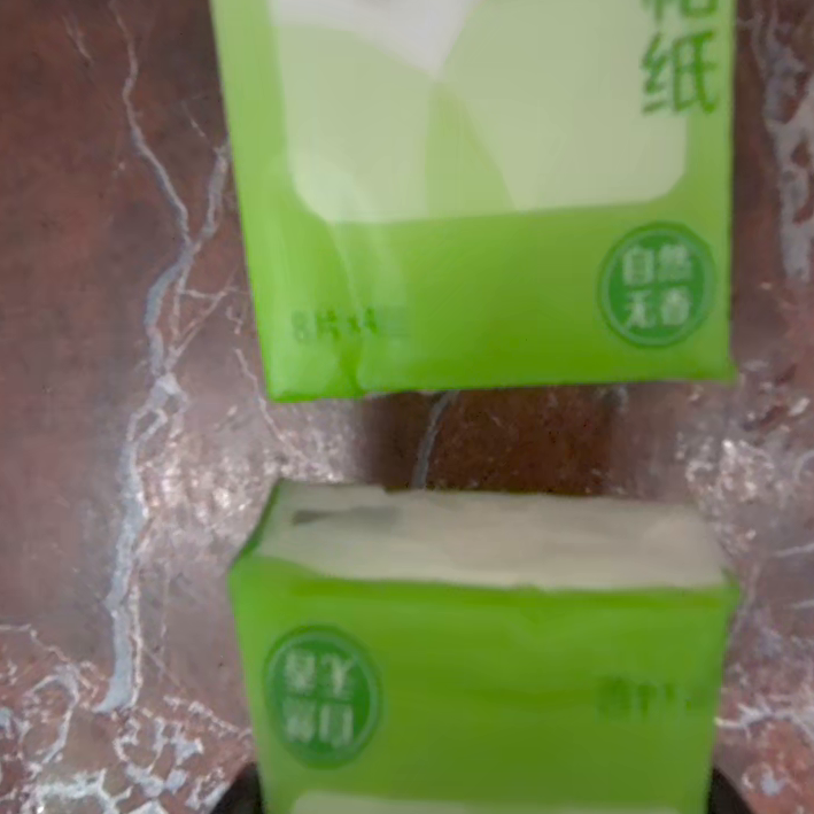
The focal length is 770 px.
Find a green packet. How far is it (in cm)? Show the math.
Position in the image: (479, 684)
Edges: (257, 759), (711, 759)
Span in the image = 711 − 257 = 454 px
Actual span ≈ 4.4 cm
Depth = focal length × actual span / span in the image = 770 × 4.4 / 454 = 7.5 cm
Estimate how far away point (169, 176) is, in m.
0.109
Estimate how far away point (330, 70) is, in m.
0.077
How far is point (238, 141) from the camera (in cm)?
8.0
